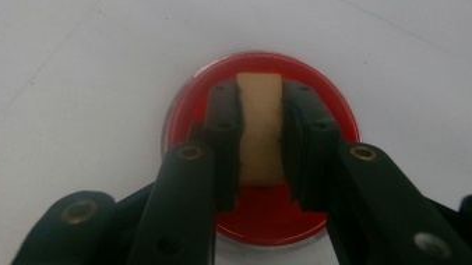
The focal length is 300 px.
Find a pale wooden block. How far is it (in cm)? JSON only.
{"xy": [260, 133], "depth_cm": 9.3}
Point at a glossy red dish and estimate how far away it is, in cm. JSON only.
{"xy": [261, 216], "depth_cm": 10.8}
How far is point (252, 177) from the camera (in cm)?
9.0
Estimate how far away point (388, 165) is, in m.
0.067
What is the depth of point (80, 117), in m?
0.130
